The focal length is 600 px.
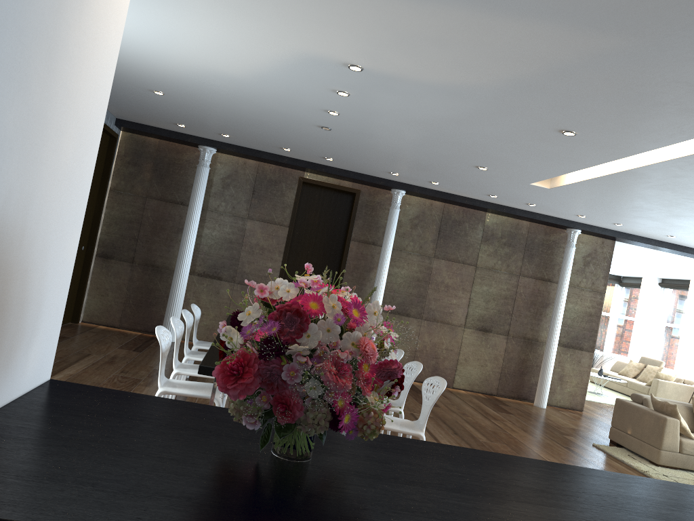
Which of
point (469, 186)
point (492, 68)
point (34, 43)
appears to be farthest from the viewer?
point (469, 186)

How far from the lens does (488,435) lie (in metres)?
6.81

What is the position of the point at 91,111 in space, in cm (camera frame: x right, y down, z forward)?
(-79, -46, 186)

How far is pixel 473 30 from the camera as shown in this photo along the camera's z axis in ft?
11.4

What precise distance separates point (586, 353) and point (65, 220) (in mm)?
9629

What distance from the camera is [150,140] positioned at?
9.01 metres

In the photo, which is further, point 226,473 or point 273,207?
point 273,207

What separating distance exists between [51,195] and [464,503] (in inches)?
55.3

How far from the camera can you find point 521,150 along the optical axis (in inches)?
232

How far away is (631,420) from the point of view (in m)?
7.42

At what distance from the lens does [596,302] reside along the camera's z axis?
1001 cm

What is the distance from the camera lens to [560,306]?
960 cm

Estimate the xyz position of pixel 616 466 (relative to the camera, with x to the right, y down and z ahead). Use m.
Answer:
(2.93, 2.24, 6.54)

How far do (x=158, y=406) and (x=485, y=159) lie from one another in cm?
532

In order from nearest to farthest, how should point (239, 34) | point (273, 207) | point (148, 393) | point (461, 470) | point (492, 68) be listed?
point (461, 470), point (492, 68), point (239, 34), point (148, 393), point (273, 207)

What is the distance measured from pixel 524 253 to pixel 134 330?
6254 millimetres

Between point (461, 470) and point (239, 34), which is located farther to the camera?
point (239, 34)

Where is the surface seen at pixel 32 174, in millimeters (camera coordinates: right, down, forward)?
(-793, -218, 1517)

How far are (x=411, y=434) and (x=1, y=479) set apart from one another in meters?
3.49

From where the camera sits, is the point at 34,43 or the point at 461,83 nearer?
the point at 34,43

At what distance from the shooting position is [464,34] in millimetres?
3560

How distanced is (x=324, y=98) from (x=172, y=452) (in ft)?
14.5
